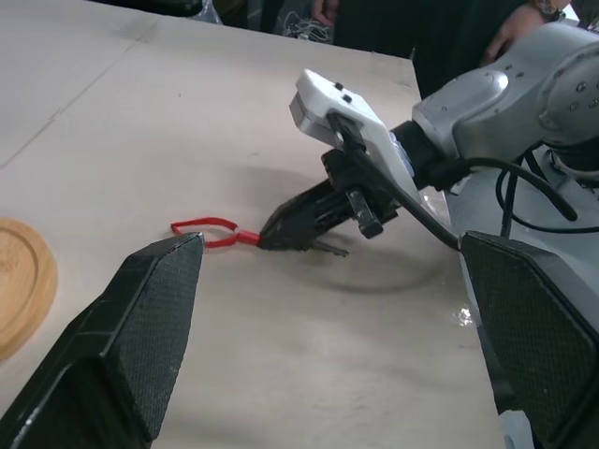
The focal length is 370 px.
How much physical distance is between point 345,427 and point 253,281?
10.8cm

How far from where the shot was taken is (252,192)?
0.32 meters

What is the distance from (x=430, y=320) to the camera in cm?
25.2

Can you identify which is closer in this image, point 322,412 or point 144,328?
point 144,328

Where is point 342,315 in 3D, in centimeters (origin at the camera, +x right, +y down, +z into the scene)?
(2.8, 6.0, 24.6)

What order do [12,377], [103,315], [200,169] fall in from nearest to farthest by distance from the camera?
[103,315] → [12,377] → [200,169]

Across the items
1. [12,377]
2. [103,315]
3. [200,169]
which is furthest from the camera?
[200,169]

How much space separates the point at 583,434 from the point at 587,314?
2.0 centimetres

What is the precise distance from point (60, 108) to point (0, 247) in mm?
198

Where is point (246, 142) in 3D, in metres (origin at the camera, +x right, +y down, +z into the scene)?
(-0.052, -0.082, 0.365)

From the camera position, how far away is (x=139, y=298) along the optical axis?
0.07 metres

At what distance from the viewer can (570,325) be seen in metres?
0.06

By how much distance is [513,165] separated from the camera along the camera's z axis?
22.8cm

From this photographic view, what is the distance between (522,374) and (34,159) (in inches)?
14.81

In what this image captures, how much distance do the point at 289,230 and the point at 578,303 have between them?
208 mm

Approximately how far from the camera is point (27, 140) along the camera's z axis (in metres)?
0.33

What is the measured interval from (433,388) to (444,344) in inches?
1.27

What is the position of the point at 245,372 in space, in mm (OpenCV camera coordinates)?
(-31, 86, 214)

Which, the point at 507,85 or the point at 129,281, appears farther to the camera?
the point at 507,85

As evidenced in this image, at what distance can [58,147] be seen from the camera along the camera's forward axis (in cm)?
33.1

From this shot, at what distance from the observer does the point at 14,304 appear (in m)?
0.21

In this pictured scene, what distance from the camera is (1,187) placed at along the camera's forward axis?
288 mm
